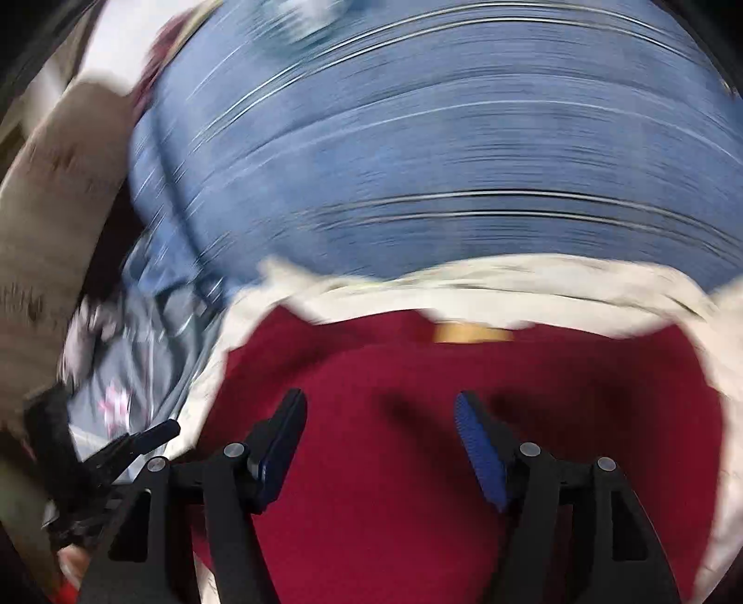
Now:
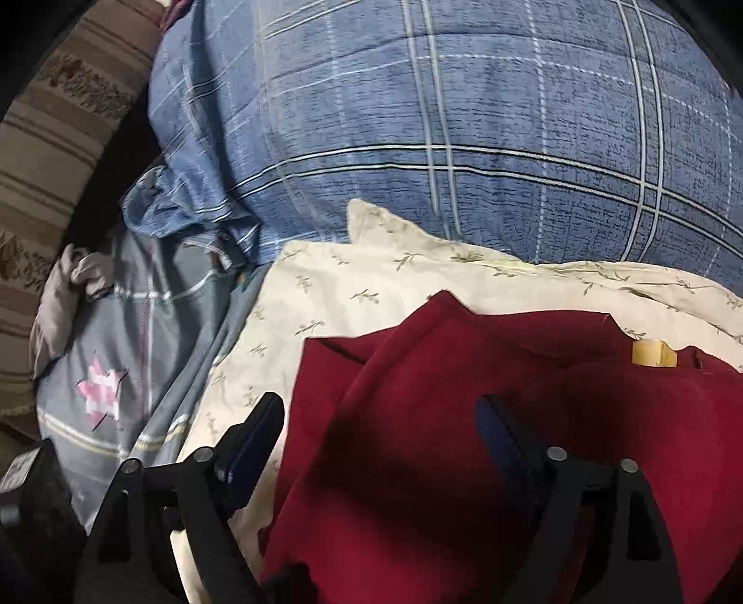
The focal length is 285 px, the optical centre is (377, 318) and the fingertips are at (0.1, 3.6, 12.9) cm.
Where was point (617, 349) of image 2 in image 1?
[419, 333]
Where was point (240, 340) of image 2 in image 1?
[209, 361]
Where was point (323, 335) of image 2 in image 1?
[233, 348]
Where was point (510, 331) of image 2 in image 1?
[338, 333]
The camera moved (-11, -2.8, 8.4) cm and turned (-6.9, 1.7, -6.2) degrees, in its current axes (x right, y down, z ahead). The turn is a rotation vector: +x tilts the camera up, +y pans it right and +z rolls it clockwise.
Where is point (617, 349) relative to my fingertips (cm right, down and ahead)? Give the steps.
Same point in image 1: (419, 333)
Lens distortion: too large to triangulate
Depth ≈ 12.5 cm
Right of the camera ≈ 14.4 cm
Down from the camera ≈ 1.9 cm
From the fingertips = (right, down, depth) − fingertips = (14.4, 1.9, 12.5) − (0.1, 3.6, 12.9) = (14.3, -1.7, -0.4) cm
Is that point where the fingertips would close? no
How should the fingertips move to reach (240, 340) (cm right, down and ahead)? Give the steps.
Same point in image 1: (209, 361)
Lens distortion: too large to triangulate
Depth ≈ 25.3 cm
Right of the camera ≈ -13.3 cm
Down from the camera ≈ 2.2 cm
From the fingertips = (right, down, depth) − fingertips = (-13.3, 2.2, 25.3) − (0.1, 3.6, 12.9) = (-13.4, -1.4, 12.4) cm
Is that point where the fingertips would close? no
